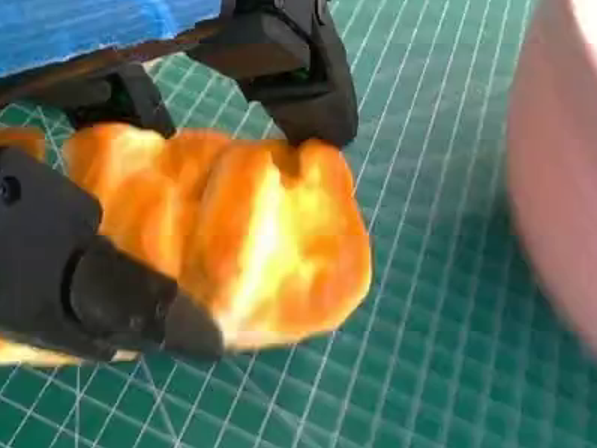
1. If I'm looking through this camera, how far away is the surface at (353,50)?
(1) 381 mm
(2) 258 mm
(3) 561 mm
(2)
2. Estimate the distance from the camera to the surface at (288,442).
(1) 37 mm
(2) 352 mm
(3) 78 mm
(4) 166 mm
(4)
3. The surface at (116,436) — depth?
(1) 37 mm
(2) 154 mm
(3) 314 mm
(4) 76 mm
(2)
